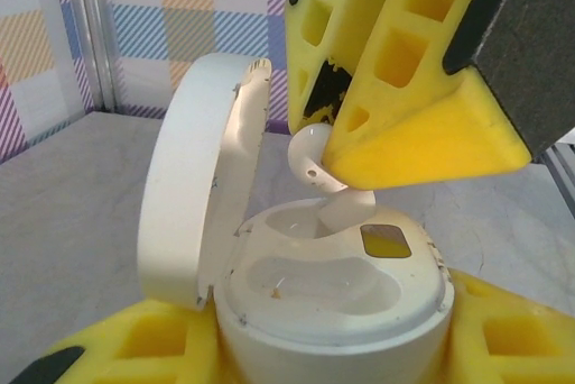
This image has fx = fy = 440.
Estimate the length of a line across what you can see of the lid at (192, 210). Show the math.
Actual size ~ 3.8 cm
Opposite edges: (171, 302), (229, 55)
Size in the image = sqrt((229 - 171)**2 + (302 - 55)**2) = 254 px
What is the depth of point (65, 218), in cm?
46.3
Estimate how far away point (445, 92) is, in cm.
7.0
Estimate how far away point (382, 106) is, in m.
0.08
